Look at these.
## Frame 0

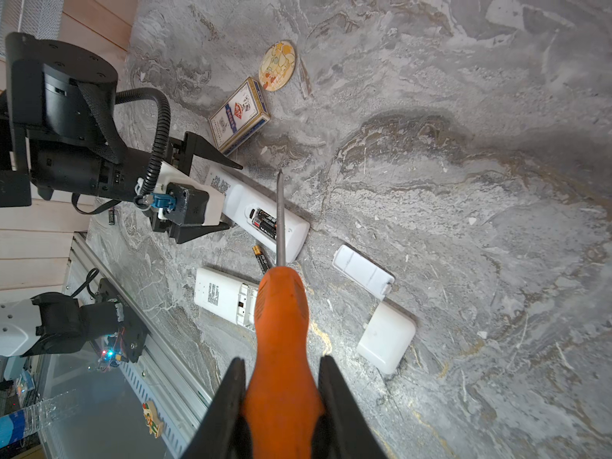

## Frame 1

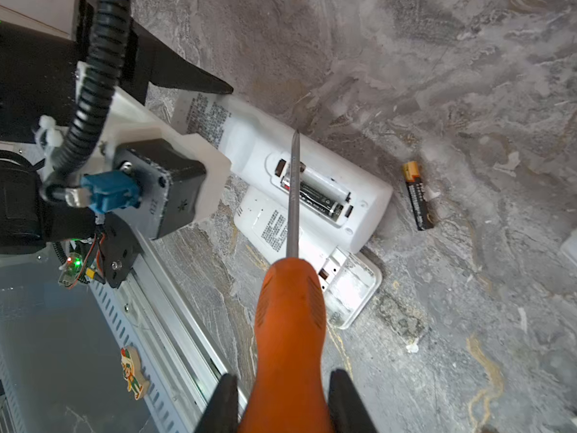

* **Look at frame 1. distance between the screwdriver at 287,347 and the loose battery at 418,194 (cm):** 16.3
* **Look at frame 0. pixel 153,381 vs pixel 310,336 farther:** pixel 153,381
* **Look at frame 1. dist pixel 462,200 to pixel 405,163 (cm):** 4.1
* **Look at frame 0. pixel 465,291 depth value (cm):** 23.1
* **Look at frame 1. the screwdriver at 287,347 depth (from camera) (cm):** 8.3
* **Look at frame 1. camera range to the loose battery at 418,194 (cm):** 21.5
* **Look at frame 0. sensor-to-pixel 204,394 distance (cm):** 36.8
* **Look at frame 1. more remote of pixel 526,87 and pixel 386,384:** pixel 386,384
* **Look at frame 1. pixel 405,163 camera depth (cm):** 22.3
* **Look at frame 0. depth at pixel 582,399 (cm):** 19.9
